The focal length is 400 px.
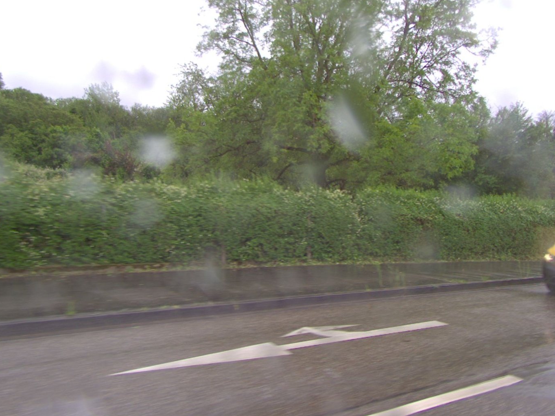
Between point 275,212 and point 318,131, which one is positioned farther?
point 318,131

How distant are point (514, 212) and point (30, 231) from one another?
58.8 ft

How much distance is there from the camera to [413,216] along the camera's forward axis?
49.4 feet

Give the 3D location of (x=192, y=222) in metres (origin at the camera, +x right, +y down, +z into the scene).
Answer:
(-2.40, 0.40, 11.12)

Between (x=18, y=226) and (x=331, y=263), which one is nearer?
(x=18, y=226)

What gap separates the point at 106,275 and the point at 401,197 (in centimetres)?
1064

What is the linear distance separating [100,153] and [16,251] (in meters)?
32.0

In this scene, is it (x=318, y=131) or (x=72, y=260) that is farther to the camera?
(x=318, y=131)

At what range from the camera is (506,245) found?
17423 mm

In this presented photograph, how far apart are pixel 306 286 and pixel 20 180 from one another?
8.60 metres

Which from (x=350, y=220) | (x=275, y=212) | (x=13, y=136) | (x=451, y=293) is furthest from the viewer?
(x=13, y=136)

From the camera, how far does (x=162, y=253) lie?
36.2ft

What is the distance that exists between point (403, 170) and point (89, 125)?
2125 inches

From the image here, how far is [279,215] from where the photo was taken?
12432 mm

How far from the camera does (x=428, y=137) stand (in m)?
19.1

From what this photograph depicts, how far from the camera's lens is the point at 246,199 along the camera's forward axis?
12177 mm

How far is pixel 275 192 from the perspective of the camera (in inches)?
504

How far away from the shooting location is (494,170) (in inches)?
1014

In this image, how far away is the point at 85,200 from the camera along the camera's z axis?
9.85 meters

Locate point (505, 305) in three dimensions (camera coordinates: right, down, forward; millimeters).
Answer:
(4251, 1750, 7725)

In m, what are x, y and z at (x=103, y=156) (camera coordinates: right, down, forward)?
(-17.09, -4.87, 38.51)

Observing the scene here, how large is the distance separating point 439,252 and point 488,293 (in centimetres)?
670

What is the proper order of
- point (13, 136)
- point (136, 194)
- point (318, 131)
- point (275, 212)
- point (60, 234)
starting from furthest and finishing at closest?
point (13, 136) > point (318, 131) > point (275, 212) > point (136, 194) > point (60, 234)
